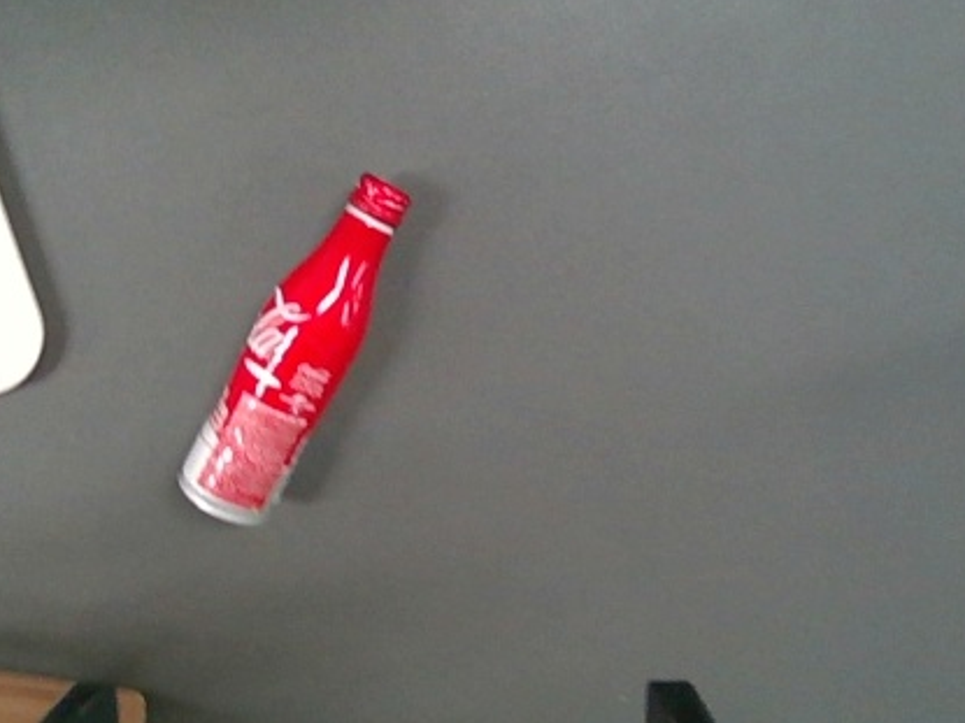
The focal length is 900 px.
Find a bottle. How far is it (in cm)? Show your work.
Position in the image: (308, 333)
Endpoints: (211, 514), (387, 184)
Apparent size = √((387 - 211)² + (514 - 184)²) = 374 px
Physical size ≈ 18.9 cm
Distance = focal length · physical size / apparent size = 900 · 18.9 / 374 = 45.5 cm
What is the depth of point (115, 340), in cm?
48.1
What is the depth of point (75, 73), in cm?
44.9
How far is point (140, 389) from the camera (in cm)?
48.7
